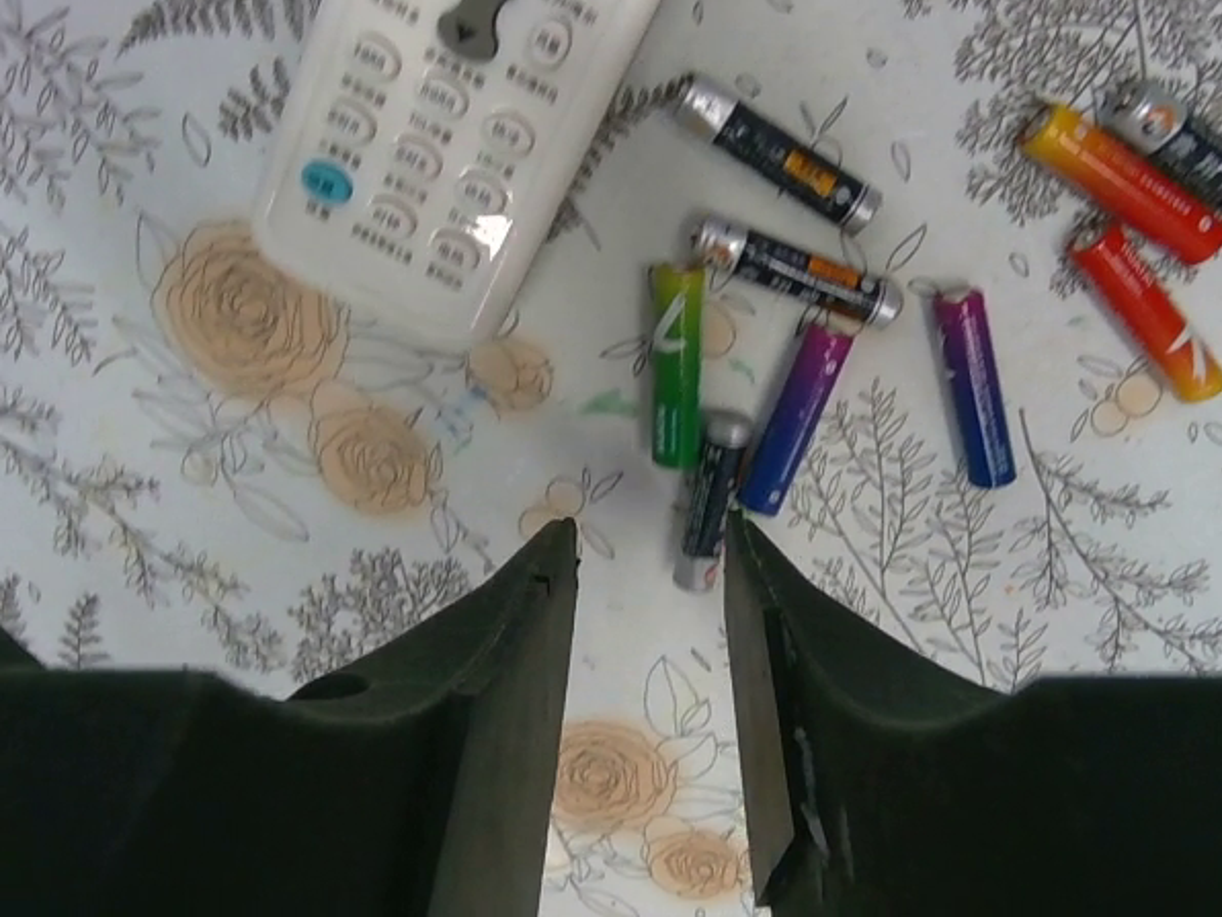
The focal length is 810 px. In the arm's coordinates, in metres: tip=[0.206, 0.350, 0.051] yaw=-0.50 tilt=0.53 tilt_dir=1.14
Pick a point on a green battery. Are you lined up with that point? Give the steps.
Green battery: pixel (677, 286)
Going straight down, the gripper lands at: (657, 464)
Error right in the picture ≈ 0.003 m
Error up in the picture ≈ 0.042 m
Picture right, in the arm's axes = (cos(yaw), sin(yaw)) = (cos(-0.50), sin(-0.50)) = (0.878, -0.479)
Picture up, in the arm's axes = (-sin(yaw), cos(yaw)) = (0.479, 0.878)
Move = error right × picture right + error up × picture up = 0.003 × (0.878, -0.479) + 0.042 × (0.479, 0.878) = (0.023, 0.035) m
Target = tip + move = (0.206, 0.350) + (0.023, 0.035) = (0.229, 0.385) m
Length of the move = √(0.023² + 0.035²) = 0.042 m
Lined up (within 0.02 m)? 0.042 ≥ 0.02, so no
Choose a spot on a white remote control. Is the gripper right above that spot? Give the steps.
White remote control: pixel (466, 56)
Going straight down, the gripper lands at: (657, 464)
Error right in the picture ≈ -0.031 m
Error up in the picture ≈ 0.082 m
Picture right, in the arm's axes = (cos(yaw), sin(yaw)) = (cos(-0.50), sin(-0.50)) = (0.878, -0.479)
Picture up, in the arm's axes = (-sin(yaw), cos(yaw)) = (0.479, 0.878)
Move = error right × picture right + error up × picture up = -0.031 × (0.878, -0.479) + 0.082 × (0.479, 0.878) = (0.012, 0.087) m
Target = tip + move = (0.206, 0.350) + (0.012, 0.087) = (0.218, 0.437) m
Length of the move = √(0.012² + 0.087²) = 0.088 m
Lined up (within 0.02 m)? 0.088 ≥ 0.02, so no
